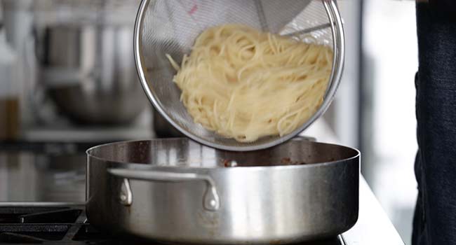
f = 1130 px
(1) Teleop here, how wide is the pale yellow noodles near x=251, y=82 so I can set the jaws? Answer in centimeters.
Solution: approx. 17.0 centimeters
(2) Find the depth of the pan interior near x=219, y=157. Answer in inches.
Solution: approx. 48.9 inches
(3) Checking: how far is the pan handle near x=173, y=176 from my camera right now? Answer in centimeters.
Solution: approx. 97.0 centimeters
